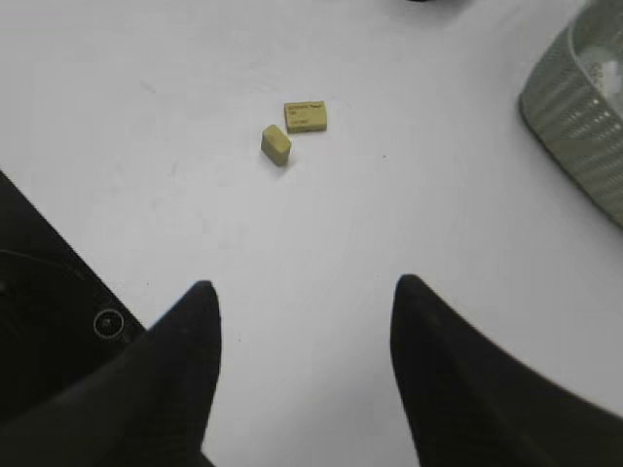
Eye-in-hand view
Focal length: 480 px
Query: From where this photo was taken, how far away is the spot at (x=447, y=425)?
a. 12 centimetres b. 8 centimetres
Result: b. 8 centimetres
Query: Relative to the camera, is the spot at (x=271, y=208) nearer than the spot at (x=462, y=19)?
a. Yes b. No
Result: a. Yes
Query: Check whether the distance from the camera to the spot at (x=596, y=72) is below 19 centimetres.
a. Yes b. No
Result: b. No
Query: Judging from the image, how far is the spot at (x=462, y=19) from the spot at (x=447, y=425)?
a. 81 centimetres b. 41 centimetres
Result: b. 41 centimetres
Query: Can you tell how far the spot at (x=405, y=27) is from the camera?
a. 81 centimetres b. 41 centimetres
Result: b. 41 centimetres
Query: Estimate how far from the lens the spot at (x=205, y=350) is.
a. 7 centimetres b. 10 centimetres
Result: b. 10 centimetres
